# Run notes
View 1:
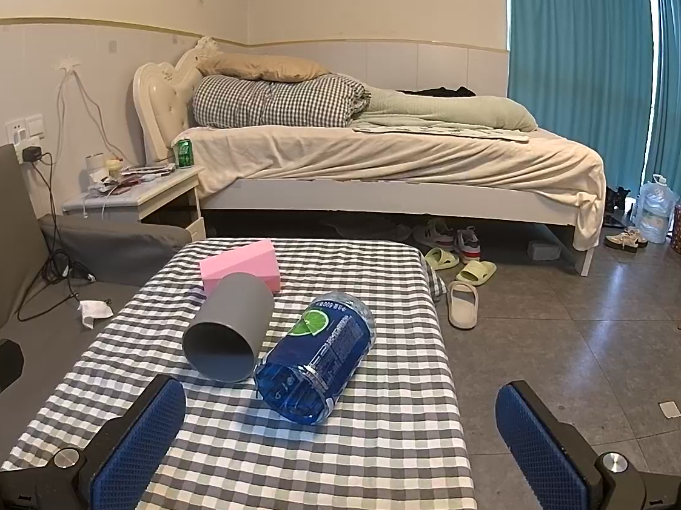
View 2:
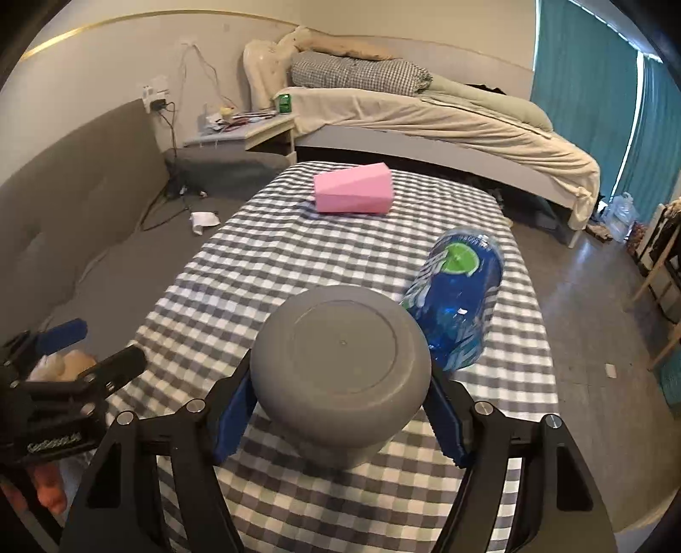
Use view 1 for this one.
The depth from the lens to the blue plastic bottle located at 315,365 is 26.8 cm.
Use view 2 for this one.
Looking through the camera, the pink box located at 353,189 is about 30.3 cm away.
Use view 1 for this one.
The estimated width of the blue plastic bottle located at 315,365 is 6.1 cm.
